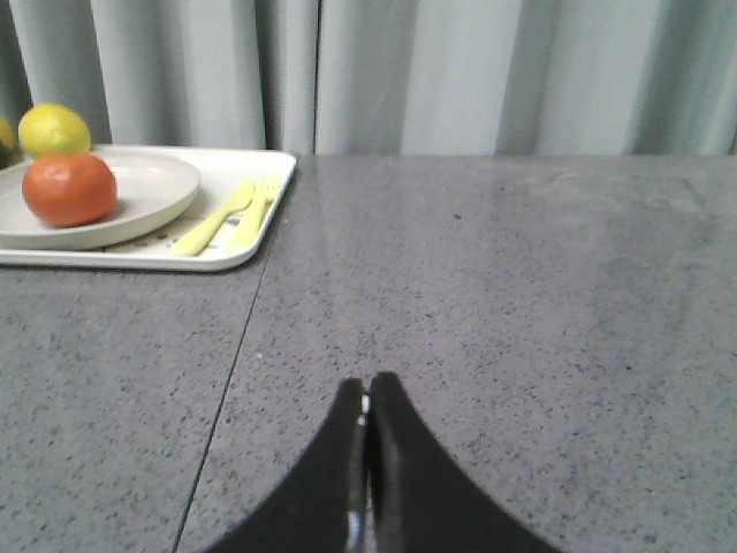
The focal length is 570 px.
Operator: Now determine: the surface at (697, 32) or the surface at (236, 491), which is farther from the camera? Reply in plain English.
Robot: The surface at (697, 32) is deeper.
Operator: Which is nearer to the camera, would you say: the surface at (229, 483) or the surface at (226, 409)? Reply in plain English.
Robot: The surface at (229, 483), it seems.
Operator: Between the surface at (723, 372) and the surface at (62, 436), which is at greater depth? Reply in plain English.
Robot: The surface at (723, 372) is farther.
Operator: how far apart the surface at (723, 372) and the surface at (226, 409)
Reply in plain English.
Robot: The distance is about 0.297 m.
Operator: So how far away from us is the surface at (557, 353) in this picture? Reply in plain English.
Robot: 0.362 m from the camera.
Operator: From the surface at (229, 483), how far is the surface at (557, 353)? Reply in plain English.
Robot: Around 0.214 m.
